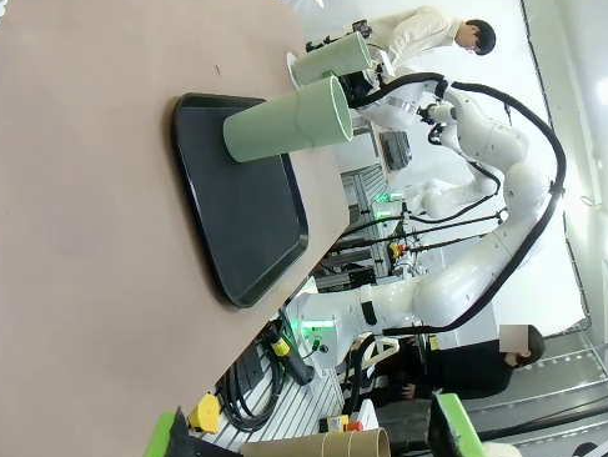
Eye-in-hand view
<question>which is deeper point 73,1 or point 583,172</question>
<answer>point 583,172</answer>
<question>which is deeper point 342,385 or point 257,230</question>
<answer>point 342,385</answer>
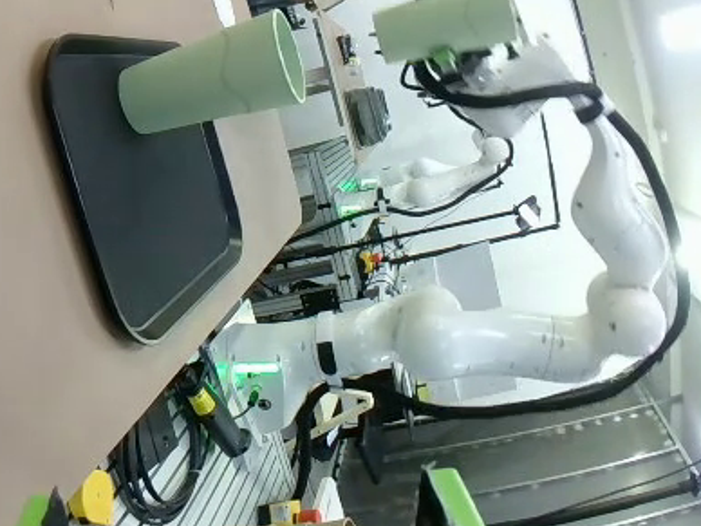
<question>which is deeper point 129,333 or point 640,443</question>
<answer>point 640,443</answer>
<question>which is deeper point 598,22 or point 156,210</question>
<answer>point 598,22</answer>
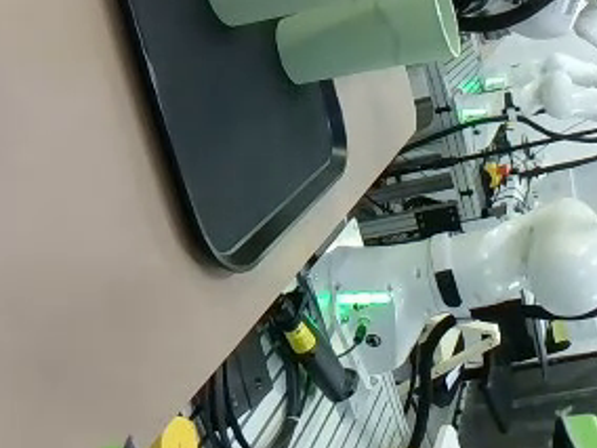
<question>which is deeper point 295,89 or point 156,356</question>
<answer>point 295,89</answer>
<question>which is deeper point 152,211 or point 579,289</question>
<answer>point 579,289</answer>
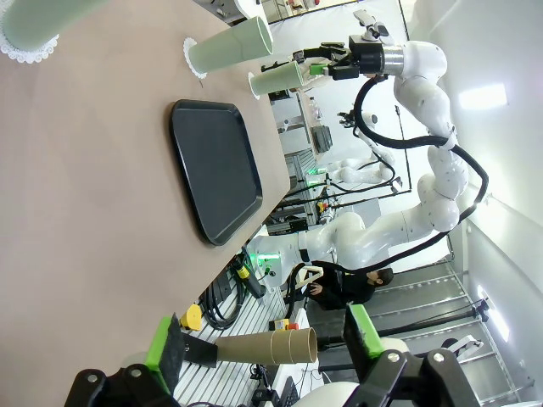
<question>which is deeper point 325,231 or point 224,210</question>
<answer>point 325,231</answer>
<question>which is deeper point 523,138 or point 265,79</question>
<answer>point 523,138</answer>
